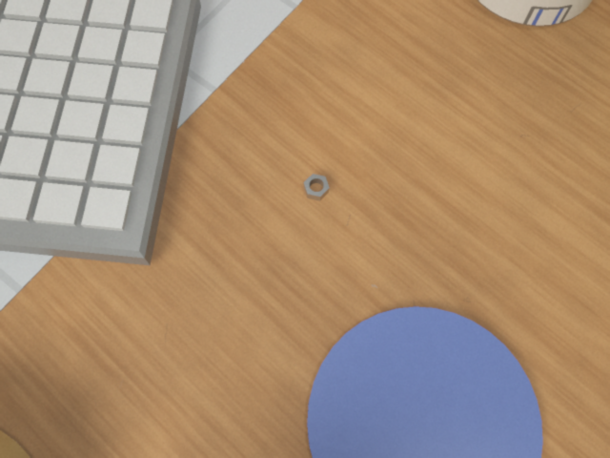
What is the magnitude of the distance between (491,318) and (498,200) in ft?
0.17

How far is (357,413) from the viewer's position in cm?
22.9

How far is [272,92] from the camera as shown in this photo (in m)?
0.28

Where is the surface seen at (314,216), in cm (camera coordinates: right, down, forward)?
(0.4, -0.5, 26.1)

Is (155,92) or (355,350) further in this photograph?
(155,92)

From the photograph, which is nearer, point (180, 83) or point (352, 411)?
point (352, 411)

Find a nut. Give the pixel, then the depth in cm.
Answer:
(318,180), 26.3 cm

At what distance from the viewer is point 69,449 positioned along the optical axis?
0.23m

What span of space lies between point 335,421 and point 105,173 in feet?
0.43

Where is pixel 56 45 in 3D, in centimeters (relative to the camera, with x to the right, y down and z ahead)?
(-10.8, -8.0, 26.9)

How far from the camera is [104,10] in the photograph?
0.28 meters

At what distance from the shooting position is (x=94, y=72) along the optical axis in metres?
0.26

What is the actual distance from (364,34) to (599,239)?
140mm

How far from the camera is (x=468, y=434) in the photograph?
0.744 feet

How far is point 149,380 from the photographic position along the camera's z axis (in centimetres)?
23.6

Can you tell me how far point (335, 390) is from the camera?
23.2cm

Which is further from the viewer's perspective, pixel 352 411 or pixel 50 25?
pixel 50 25
